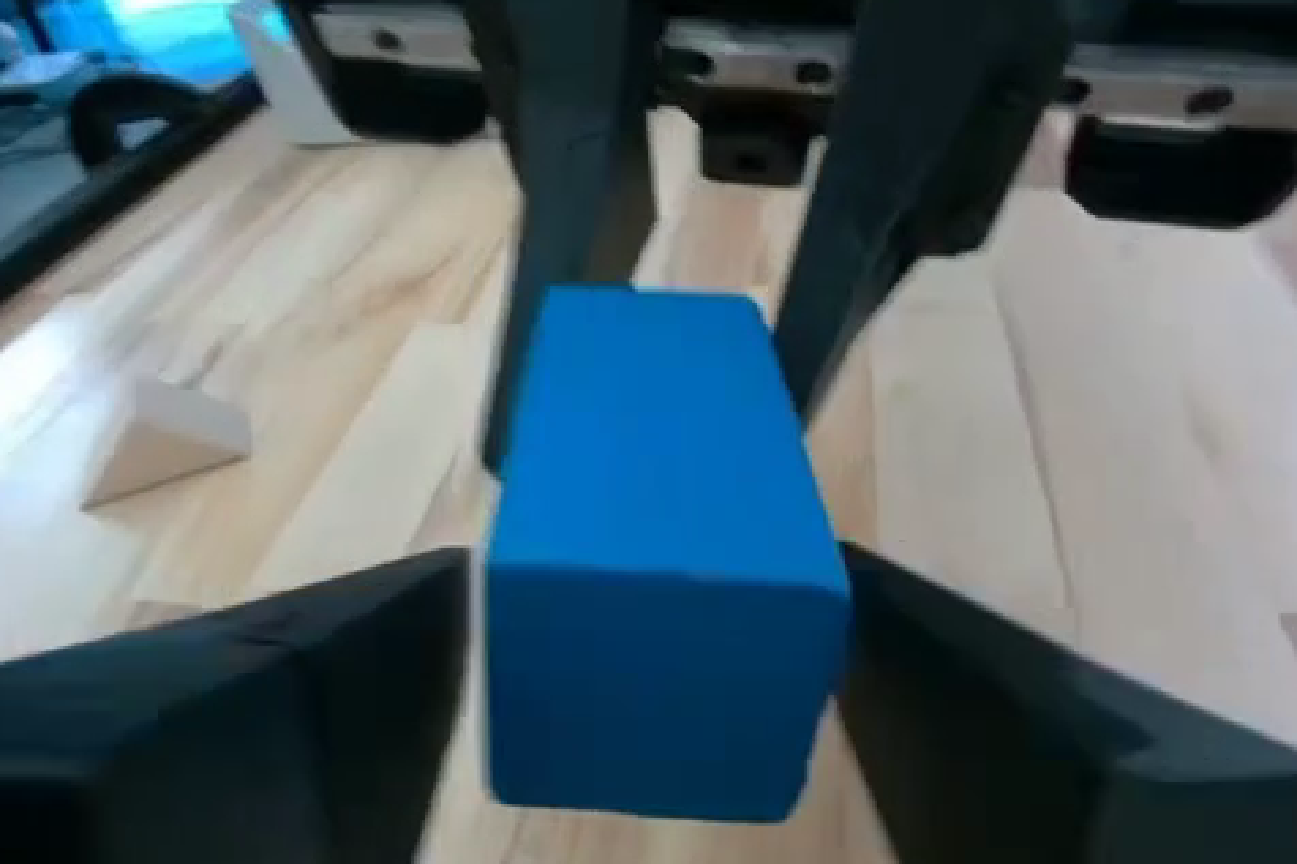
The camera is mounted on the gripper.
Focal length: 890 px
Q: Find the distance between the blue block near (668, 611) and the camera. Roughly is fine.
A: Its depth is about 3 in.
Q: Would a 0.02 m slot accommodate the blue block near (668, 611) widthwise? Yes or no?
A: No.
